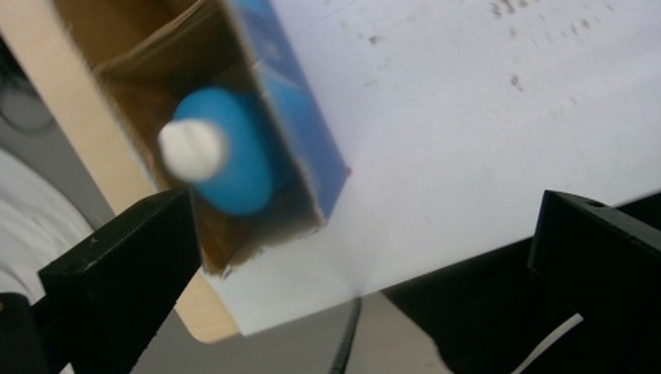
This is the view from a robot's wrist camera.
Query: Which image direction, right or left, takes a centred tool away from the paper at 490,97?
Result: left
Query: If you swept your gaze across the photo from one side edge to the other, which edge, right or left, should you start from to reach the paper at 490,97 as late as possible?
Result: left
